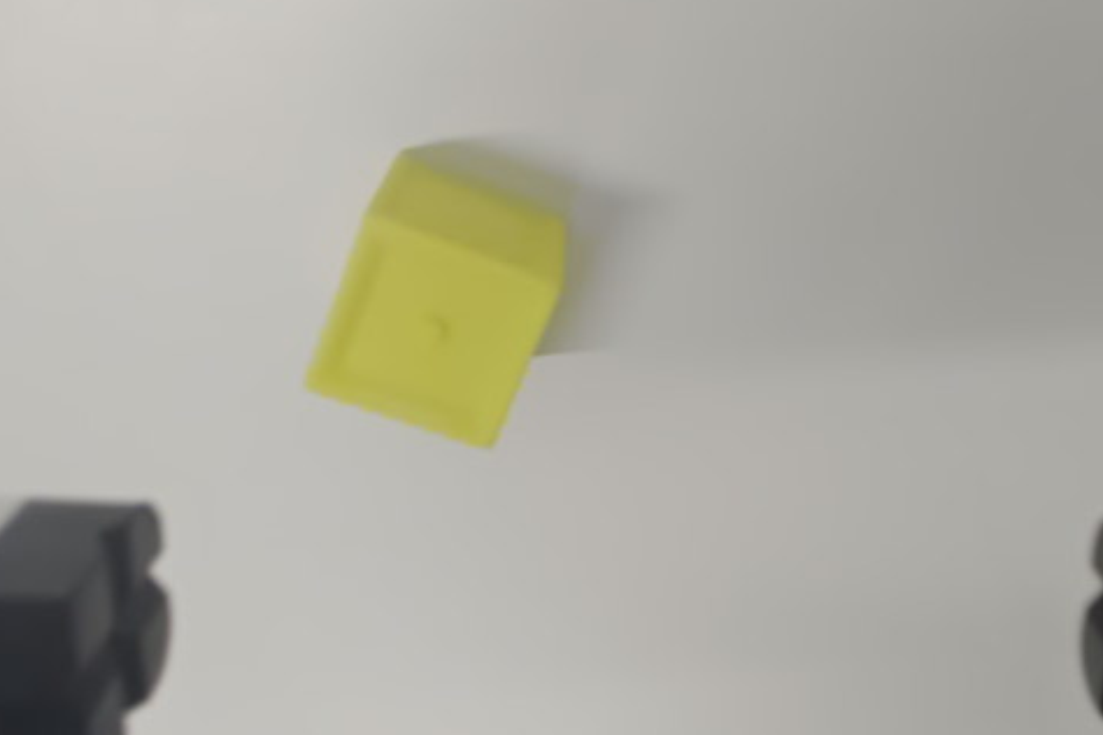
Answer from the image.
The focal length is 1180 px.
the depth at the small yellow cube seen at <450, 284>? 30.6 centimetres.
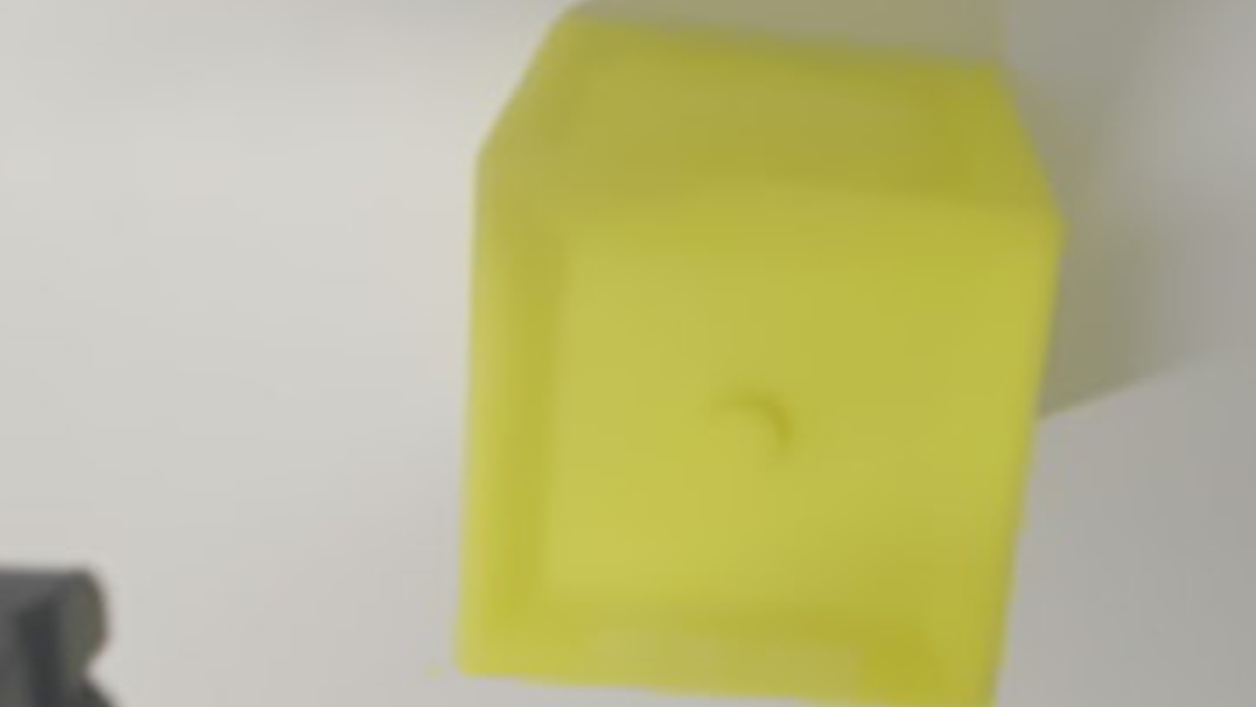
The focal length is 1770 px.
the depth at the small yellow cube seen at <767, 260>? 16.0 centimetres.
